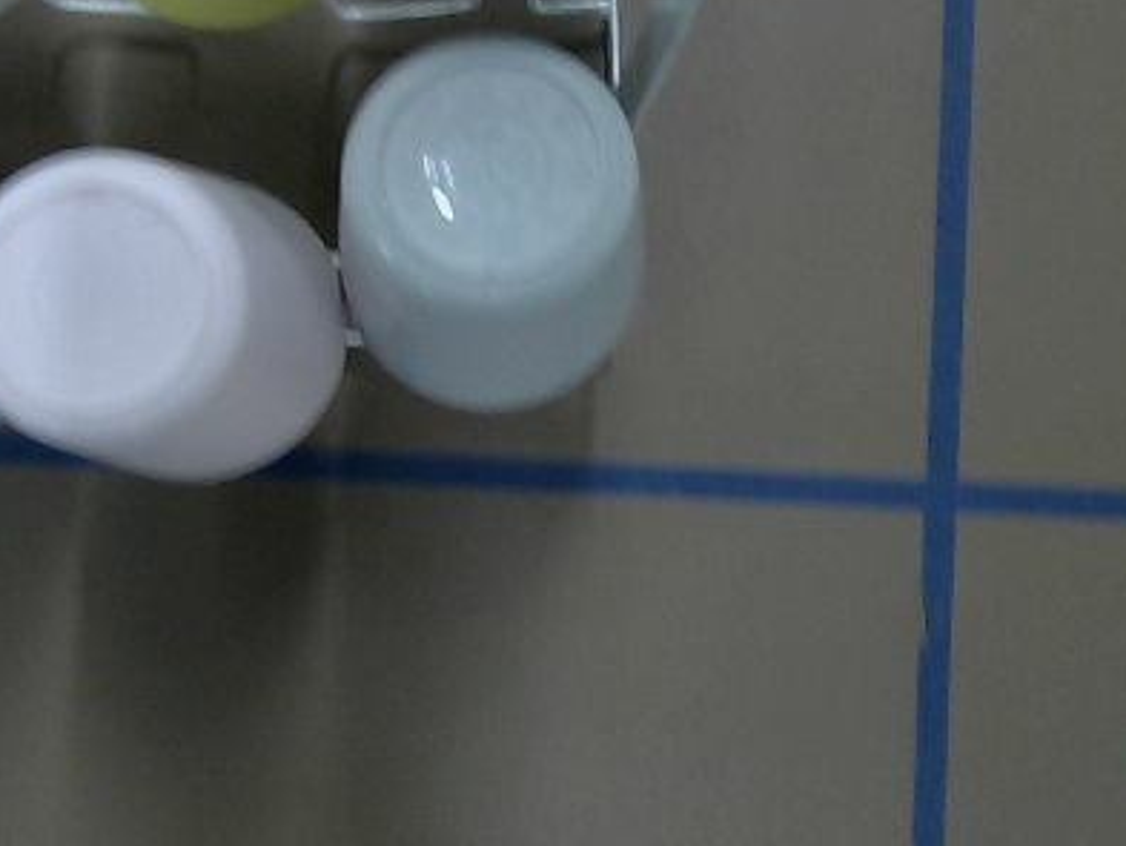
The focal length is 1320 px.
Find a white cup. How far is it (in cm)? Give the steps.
Location: (144, 302)
Edges: (105, 459), (196, 169)
Size in pixels = √((196 − 105)² + (459 − 169)²) = 304 px
True size ≈ 5.9 cm
Depth = focal length × true size / size in pixels = 1320 × 5.9 / 304 = 25.6 cm
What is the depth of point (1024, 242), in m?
0.412
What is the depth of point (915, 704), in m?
0.401
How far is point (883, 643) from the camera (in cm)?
40.2
